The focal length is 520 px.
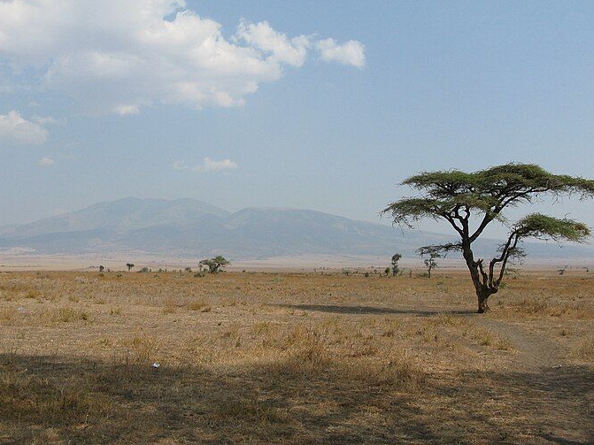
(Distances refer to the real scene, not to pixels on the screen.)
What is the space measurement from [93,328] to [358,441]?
12.8 meters

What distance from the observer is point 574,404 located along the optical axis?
9.40 meters

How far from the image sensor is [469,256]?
2707 centimetres

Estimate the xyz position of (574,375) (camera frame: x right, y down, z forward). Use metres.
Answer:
(6.39, 3.53, 11.95)

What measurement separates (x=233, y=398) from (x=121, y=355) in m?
4.68

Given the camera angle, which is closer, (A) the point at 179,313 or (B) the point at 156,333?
(B) the point at 156,333

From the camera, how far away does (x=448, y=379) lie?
36.3 ft

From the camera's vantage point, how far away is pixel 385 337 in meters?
16.9

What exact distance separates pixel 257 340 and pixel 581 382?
8.51m

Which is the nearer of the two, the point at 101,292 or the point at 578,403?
the point at 578,403

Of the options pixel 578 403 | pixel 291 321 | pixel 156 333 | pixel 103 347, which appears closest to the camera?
pixel 578 403

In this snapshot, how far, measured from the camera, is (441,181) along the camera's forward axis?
28.1 meters

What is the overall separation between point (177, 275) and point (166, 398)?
2332 inches

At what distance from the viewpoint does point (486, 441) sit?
7.31m

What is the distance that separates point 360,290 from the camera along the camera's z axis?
1771 inches

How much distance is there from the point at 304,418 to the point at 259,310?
17.0 metres

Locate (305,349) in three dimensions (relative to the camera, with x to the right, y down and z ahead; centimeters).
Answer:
(23, 339, 1376)

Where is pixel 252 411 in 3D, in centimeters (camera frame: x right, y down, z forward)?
(-70, 301, 813)

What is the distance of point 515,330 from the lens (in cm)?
1968

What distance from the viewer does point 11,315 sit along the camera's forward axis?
62.6ft

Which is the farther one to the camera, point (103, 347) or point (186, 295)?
point (186, 295)

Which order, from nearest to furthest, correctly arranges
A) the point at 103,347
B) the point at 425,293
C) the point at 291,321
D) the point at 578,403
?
the point at 578,403 < the point at 103,347 < the point at 291,321 < the point at 425,293

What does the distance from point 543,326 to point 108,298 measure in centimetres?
2238
